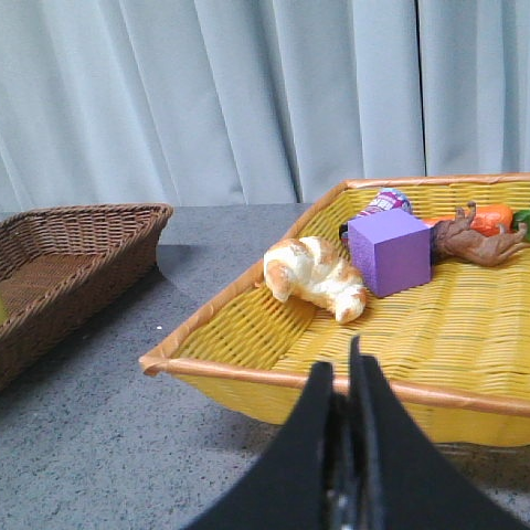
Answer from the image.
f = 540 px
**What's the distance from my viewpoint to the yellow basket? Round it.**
approximately 41 centimeters

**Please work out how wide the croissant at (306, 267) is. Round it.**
approximately 6 centimeters

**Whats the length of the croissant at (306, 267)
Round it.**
approximately 10 centimeters

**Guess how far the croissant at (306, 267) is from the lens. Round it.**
approximately 47 centimeters

